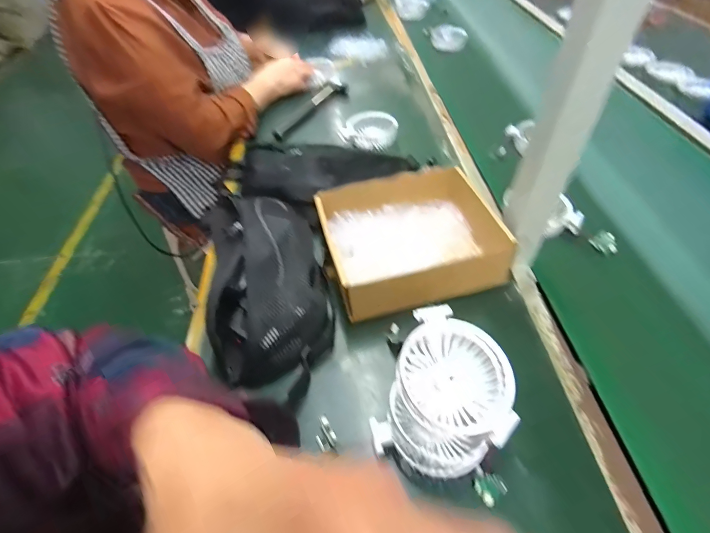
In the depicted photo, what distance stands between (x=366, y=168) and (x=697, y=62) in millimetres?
1005

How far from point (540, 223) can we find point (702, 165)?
1.489 ft

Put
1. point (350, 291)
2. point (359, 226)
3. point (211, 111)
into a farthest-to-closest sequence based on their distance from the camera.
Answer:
point (211, 111) → point (359, 226) → point (350, 291)

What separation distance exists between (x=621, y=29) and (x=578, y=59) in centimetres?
3.1

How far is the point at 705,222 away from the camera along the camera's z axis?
0.655 metres

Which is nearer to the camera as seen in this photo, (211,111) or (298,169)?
(298,169)

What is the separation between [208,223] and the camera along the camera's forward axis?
22.59 inches

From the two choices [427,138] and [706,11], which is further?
[706,11]

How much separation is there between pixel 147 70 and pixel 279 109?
0.255 m

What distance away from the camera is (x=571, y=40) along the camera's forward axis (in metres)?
0.306

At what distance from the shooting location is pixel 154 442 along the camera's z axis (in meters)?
0.170

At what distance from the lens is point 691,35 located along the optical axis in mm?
980

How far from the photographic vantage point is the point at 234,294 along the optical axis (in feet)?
1.464

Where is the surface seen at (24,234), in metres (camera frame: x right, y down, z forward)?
(-1.612, -0.156, 1.866)

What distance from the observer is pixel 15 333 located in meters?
0.260

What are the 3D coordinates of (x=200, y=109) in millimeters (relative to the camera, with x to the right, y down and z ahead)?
(-267, -272, 662)

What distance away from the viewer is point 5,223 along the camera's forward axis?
185.2 centimetres

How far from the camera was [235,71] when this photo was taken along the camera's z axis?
0.787 meters

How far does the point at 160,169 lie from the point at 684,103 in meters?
1.087

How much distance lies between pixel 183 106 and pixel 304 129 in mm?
220

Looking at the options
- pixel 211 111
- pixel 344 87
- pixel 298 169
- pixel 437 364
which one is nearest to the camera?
pixel 437 364

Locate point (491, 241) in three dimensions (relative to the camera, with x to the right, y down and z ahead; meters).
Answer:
(0.161, -0.029, 0.452)

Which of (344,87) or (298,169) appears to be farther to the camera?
(344,87)
